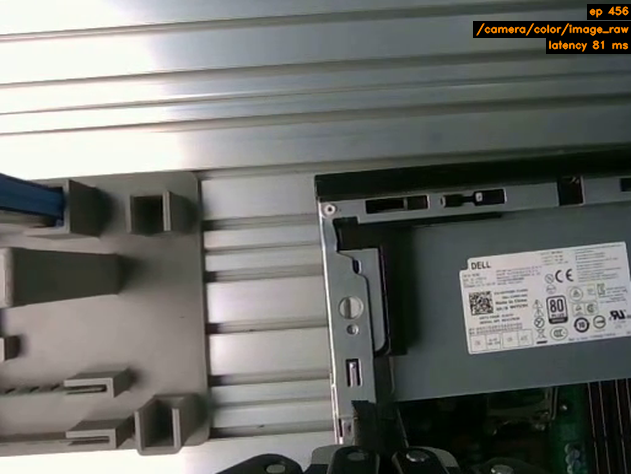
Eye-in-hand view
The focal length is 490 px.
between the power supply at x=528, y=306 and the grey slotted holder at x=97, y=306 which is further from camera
the grey slotted holder
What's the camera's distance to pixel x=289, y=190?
approx. 37.5 cm
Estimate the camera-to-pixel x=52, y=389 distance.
approx. 35.6 cm
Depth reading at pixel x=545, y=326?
approx. 21.3 cm
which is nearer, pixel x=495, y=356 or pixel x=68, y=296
pixel x=495, y=356
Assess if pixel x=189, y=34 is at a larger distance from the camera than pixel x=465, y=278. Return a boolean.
true
